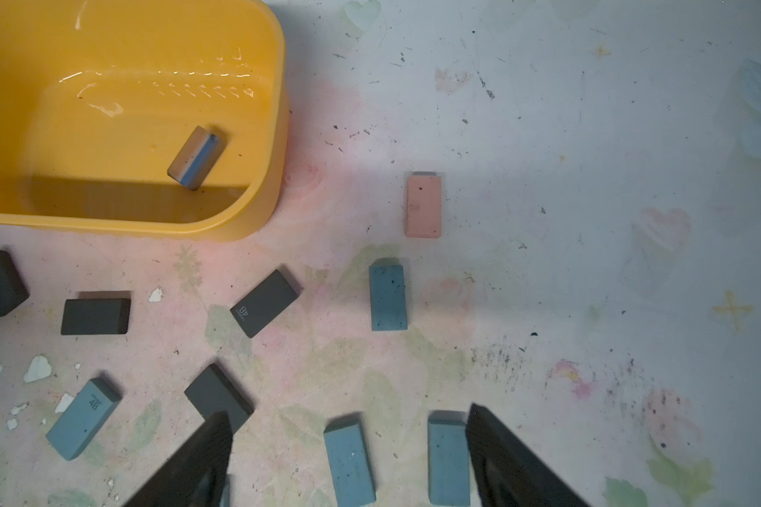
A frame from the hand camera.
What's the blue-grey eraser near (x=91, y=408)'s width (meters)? 0.027
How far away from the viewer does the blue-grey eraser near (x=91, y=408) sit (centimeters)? 21.0
